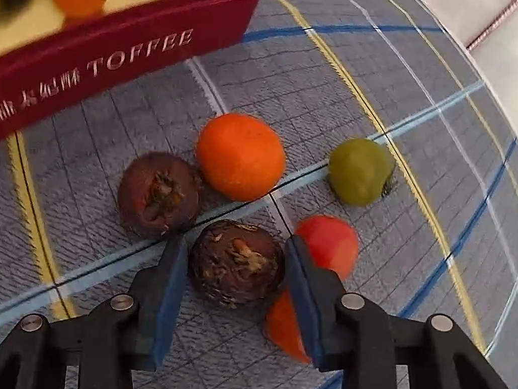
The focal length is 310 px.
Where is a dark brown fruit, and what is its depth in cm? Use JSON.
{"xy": [236, 263], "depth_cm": 10.9}
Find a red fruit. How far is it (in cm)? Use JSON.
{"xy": [328, 246], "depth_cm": 12.4}
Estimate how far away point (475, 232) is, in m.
0.202
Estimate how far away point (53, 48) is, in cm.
10.5
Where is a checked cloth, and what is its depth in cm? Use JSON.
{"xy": [338, 64], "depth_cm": 22.6}
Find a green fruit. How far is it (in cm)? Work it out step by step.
Location: (361, 171)
Edge pixels: (347, 205), (369, 139)
Size in the image = √((369 − 347)² + (205 − 139)²) = 70 px
Physical size ≈ 3.7 cm
Depth = focal length × physical size / size in the image = 310 × 3.7 / 70 = 16.4 cm
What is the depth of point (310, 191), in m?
0.166
